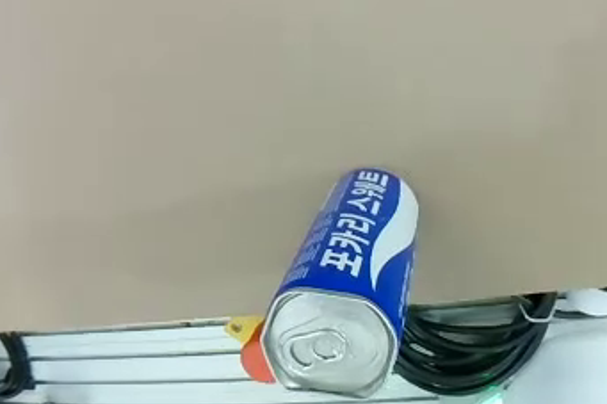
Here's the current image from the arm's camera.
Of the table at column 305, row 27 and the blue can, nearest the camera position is the blue can.
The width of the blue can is 0.046 metres.
